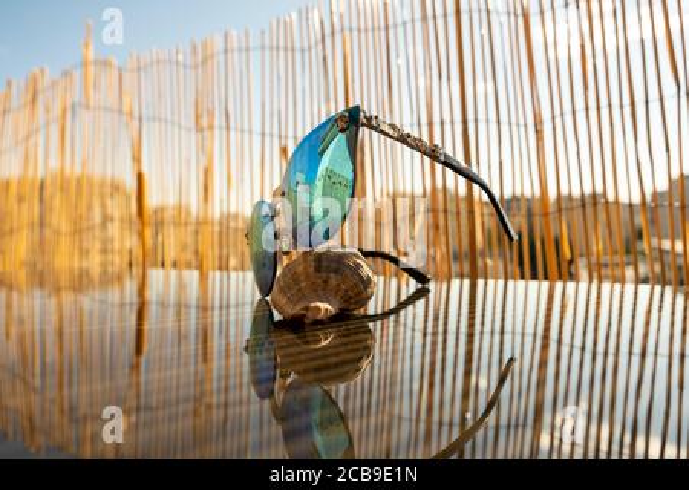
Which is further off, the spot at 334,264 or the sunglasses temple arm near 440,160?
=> The sunglasses temple arm near 440,160
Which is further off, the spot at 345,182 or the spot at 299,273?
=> The spot at 345,182
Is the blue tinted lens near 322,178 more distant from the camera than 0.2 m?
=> Yep
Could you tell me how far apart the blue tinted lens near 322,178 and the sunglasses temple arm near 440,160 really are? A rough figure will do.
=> 0.07 m
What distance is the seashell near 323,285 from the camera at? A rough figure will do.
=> 0.30 m
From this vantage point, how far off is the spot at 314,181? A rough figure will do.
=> 0.33 m
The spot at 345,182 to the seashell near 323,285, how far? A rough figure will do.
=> 0.07 m
